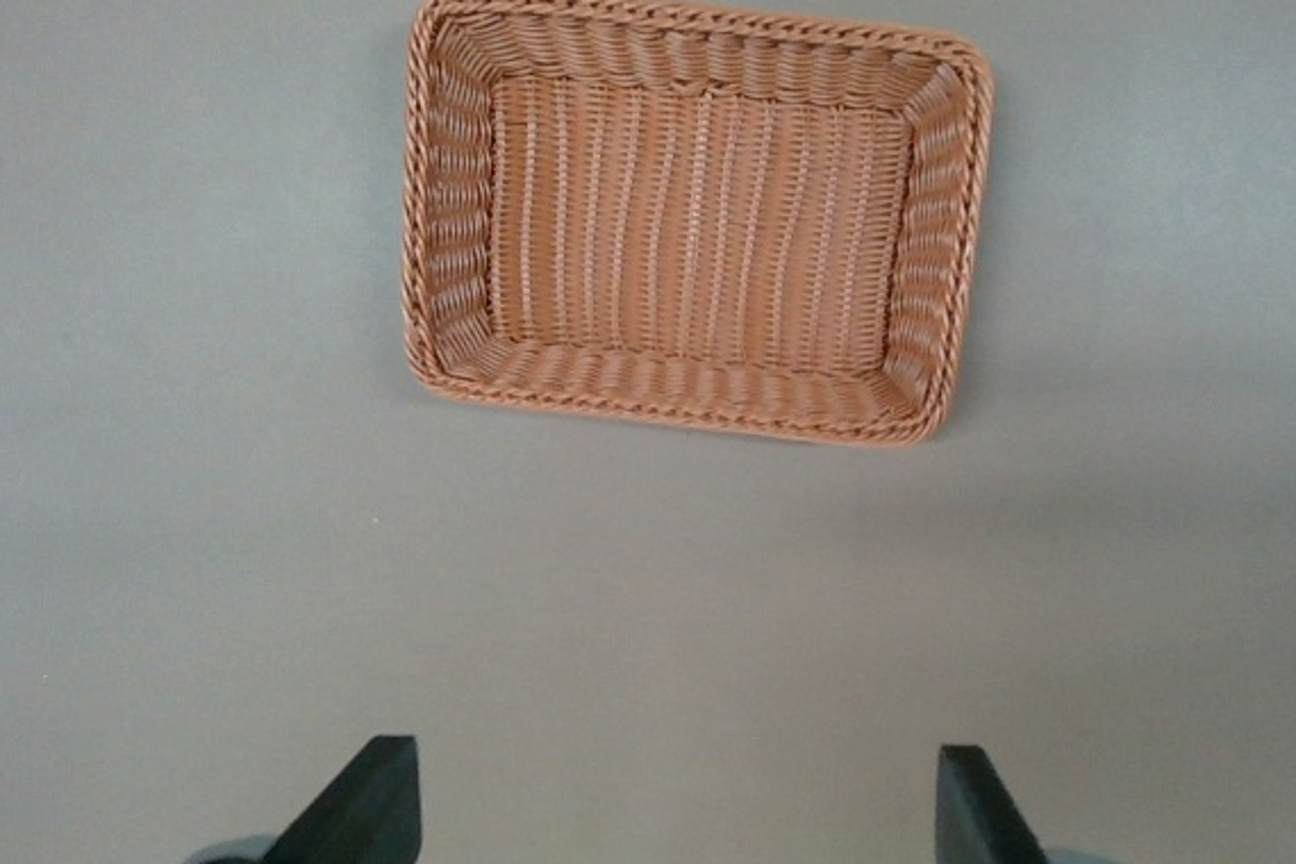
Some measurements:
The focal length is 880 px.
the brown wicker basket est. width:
13.4 inches
